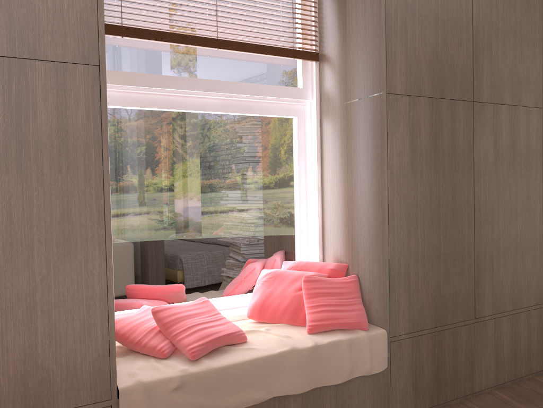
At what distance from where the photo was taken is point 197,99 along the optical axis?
2.75 m

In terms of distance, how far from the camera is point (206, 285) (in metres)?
2.82

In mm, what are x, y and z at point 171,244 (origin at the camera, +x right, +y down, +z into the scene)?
(-579, 231, 2710)

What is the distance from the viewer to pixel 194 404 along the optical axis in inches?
79.3

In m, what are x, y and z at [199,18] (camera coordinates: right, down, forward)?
(-0.41, -1.06, 2.70)

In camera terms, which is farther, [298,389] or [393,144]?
[393,144]

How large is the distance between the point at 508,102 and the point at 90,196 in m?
2.56

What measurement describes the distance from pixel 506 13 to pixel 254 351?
2.56m

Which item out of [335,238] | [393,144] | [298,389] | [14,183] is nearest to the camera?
[14,183]

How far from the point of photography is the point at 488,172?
291cm

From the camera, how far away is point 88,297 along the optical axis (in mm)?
1827

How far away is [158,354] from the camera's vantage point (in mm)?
2154

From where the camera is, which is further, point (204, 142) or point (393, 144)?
point (204, 142)

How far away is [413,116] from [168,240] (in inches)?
60.9

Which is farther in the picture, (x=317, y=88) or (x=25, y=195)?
(x=317, y=88)

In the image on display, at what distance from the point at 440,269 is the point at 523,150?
1.03m

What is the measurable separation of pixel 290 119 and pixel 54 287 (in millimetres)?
1821

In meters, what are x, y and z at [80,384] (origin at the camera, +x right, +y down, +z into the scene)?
(-0.74, 0.70, 1.82)

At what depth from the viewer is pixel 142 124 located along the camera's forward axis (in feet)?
8.60

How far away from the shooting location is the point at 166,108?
2663 millimetres

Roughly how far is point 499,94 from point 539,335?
163 cm

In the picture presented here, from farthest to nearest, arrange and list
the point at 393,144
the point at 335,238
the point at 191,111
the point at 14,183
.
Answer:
the point at 335,238 > the point at 191,111 > the point at 393,144 > the point at 14,183

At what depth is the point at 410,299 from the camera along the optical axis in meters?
2.62
